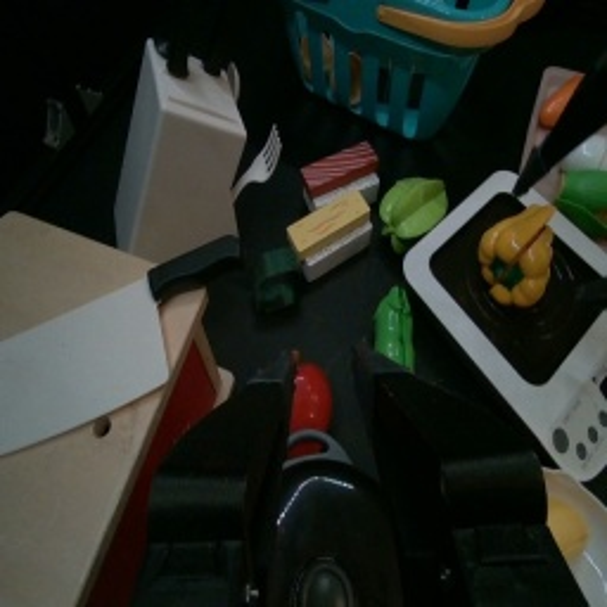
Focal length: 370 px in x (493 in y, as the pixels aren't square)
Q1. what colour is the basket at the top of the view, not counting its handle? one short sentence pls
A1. The basket is teal.

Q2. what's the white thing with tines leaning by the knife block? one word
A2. Fork

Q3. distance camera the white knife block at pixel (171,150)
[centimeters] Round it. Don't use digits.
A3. twenty-seven centimetres

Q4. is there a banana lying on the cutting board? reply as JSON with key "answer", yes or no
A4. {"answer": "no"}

